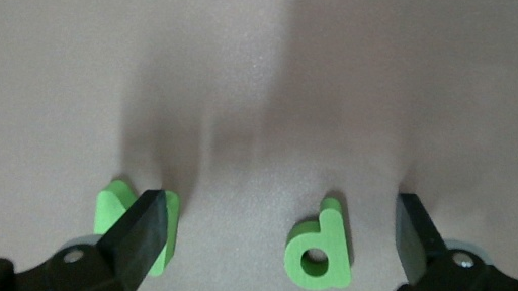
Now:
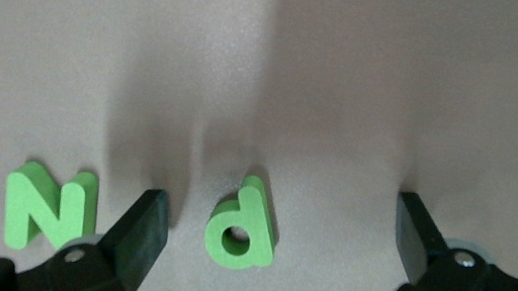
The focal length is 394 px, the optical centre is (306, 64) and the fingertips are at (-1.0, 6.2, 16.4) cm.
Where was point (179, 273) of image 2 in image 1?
out of view
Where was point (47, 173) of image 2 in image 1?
[131, 191]
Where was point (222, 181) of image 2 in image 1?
[299, 203]
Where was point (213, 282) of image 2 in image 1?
out of view
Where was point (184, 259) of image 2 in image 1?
[263, 280]
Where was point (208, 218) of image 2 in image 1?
[288, 240]
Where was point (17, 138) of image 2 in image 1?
[104, 158]
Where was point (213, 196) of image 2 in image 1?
[290, 217]
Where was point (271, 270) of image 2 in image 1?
out of view
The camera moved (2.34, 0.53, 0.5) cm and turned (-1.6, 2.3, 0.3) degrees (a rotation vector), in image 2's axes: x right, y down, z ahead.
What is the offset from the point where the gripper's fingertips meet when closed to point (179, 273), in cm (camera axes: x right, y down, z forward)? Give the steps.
Same point in image 1: out of view, so can't triangulate
Depth by eye ≈ 15.3 cm
Right of the camera = (x - centre x) · depth / focal length = (179 - 306) · 15.3 / 394 = -4.9 cm
Down from the camera = (y - centre y) · depth / focal length = (273 - 64) · 15.3 / 394 = 8.1 cm
Offset = (right, down, depth) - fingertips = (-4.9, 8.1, 15.3) - (-1.0, 6.2, 16.4) = (-3.9, 1.9, -1.1) cm
Is that point where the fingertips would close? no
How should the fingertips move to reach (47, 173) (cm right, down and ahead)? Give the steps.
Same point in image 1: (131, 191)
Lens distortion: small
With the camera's turn undone = (131, 191) rotated by (1.6, -2.3, -0.3) degrees = (114, 182)
Shift in x = 114 - 47 = 67 px
Pixels from centre = 114 - 306 = -192 px
Depth = (focal length · move right - pixels from centre · move ahead) / shift = (394 · 2.34 - (-192) · 0.5) / 67 = (921.96 - (-96)) / 67 = 1017.96 / 67 = 15.2 cm
Right of the camera ≈ -10.2 cm
Down from the camera ≈ 4.3 cm
Offset = (right, down, depth) - fingertips = (-10.2, 4.3, 15.2) - (-1.0, 6.2, 16.4) = (-9.2, -1.9, -1.2) cm
Is that point where the fingertips would close? no
